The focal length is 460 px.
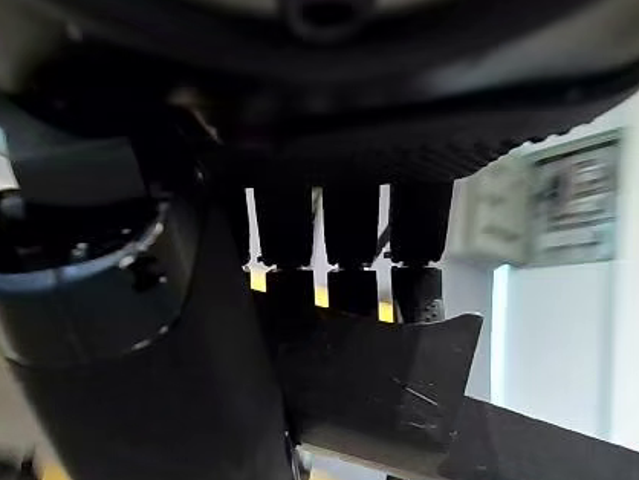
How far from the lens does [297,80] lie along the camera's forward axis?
0.055 meters

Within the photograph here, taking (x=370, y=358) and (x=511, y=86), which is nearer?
(x=511, y=86)

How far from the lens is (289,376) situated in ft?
0.289

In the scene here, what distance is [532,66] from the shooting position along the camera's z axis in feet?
0.184

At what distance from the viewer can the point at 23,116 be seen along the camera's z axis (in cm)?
5.6

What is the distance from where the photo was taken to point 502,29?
0.171 ft

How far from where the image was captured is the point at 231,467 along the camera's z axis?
67mm

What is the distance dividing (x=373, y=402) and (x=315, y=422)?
0.49 inches

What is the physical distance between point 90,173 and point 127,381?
26 millimetres

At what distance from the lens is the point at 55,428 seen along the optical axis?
6.0cm

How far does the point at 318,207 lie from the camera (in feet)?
0.398

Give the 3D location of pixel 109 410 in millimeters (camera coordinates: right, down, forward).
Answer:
(-28, 23, 59)

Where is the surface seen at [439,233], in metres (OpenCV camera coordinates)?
(0.030, -0.001, 0.117)

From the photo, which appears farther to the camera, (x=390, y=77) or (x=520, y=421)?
(x=520, y=421)

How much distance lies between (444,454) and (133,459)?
0.057 metres

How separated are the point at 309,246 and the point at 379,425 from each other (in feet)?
0.151

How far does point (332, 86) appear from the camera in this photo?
0.185 ft

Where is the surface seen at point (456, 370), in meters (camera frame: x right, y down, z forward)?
(0.029, 0.028, 0.095)

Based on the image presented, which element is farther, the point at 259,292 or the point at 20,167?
the point at 259,292
